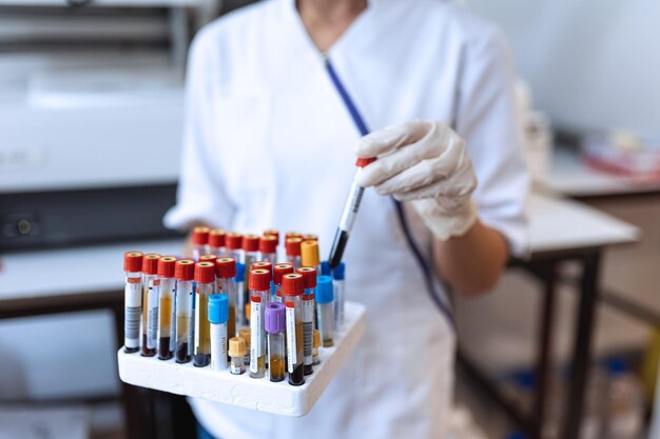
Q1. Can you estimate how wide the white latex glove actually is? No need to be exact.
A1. 9 cm

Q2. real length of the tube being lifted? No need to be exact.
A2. 12 cm.

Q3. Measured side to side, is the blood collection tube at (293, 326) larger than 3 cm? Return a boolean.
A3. False

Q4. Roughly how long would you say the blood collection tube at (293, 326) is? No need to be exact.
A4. Roughly 10 cm.

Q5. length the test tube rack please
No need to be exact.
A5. Probably 21 cm.

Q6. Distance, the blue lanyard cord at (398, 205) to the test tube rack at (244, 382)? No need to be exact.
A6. Roughly 36 cm.

